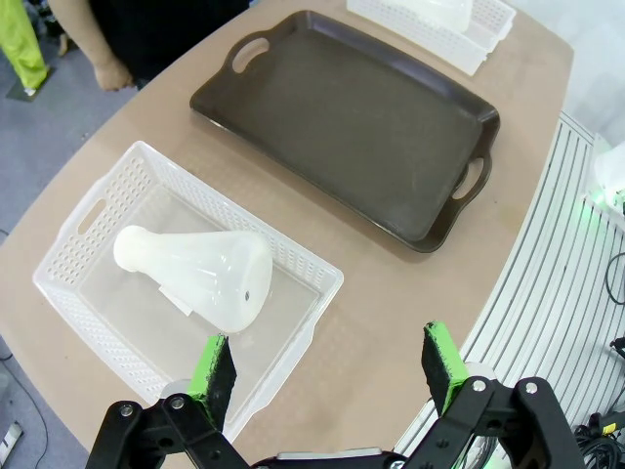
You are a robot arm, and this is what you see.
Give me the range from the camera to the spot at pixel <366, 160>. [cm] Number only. 45.9
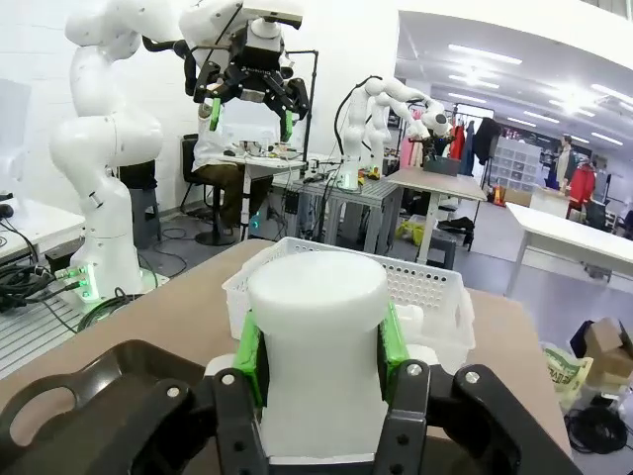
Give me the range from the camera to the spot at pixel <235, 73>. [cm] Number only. 42.4
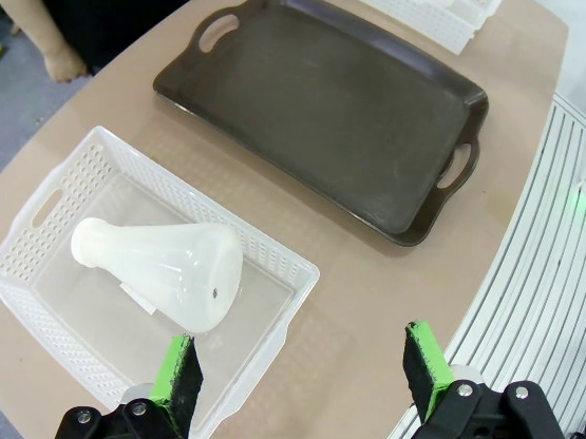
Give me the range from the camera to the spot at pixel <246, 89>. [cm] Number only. 48.7
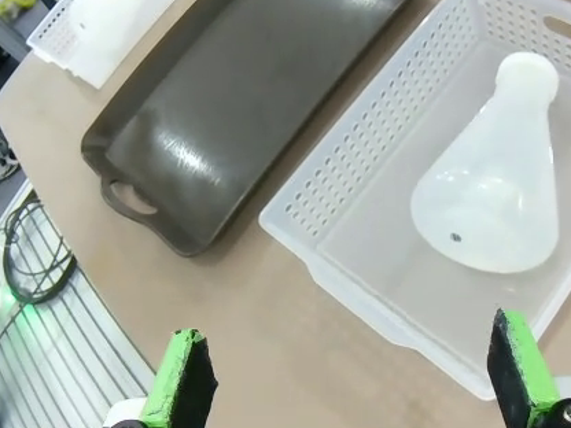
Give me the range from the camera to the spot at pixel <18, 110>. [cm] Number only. 80.2
